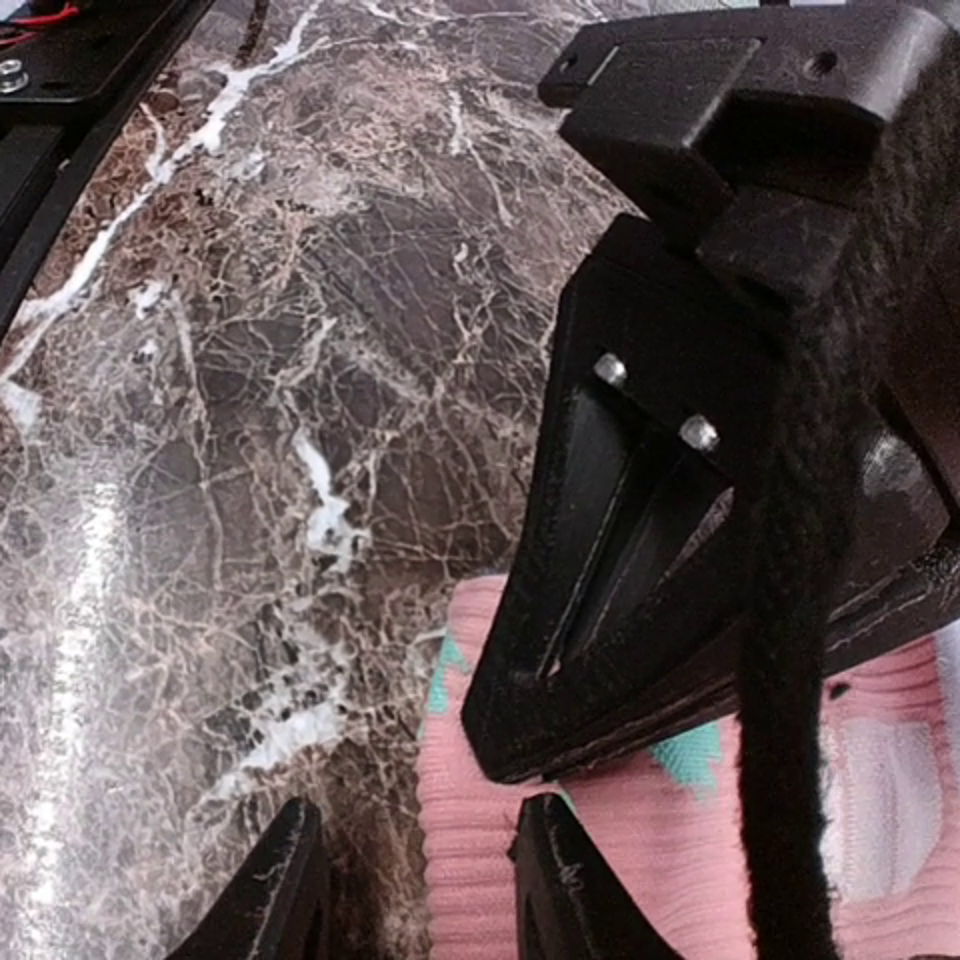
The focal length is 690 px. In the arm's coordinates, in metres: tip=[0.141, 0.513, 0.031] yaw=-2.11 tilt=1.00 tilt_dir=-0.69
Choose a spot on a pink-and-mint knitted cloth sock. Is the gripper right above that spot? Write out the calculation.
Pink-and-mint knitted cloth sock: pixel (953, 731)
Spot straight below the gripper: (397, 832)
Gap right in the image: about 0.138 m
Gap up in the image: about 0.008 m
Image right, in the arm's axes = (cos(yaw), sin(yaw)) = (cos(-2.11), sin(-2.11)) = (-0.513, -0.858)
Image up, in the arm's axes = (-sin(yaw), cos(yaw)) = (0.858, -0.513)
Move = gap right * image right + gap up * image up = 0.138 * (-0.513, -0.858) + 0.008 * (0.858, -0.513) = (-0.064, -0.123) m
Goal = tip + move = (0.141, 0.513) + (-0.064, -0.123) = (0.077, 0.390) m
Distance to move = sqrt((-0.064)^2 + (-0.123)^2) = 0.139 m
Lined up (within 0.02 m)? 0.139 >= 0.02, so no
